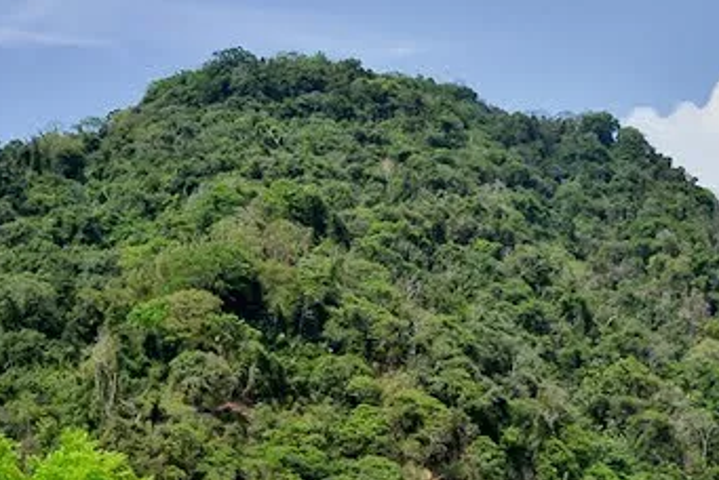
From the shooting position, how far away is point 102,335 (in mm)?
81163

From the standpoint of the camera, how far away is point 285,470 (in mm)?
69621

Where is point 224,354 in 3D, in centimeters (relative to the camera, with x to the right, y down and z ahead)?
(-754, 651, 7952)

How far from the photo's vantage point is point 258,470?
6887cm

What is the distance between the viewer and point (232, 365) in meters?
78.9

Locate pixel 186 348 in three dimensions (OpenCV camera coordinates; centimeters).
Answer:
(-959, 611, 7910)

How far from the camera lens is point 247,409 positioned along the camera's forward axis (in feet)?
253

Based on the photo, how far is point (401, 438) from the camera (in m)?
78.4

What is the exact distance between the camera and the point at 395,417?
78.9 m

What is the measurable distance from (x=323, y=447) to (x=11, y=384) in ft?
56.5

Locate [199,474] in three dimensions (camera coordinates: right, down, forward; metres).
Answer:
(-7.82, 11.53, 68.85)

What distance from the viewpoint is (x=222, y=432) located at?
242ft

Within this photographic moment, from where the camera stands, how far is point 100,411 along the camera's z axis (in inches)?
2877
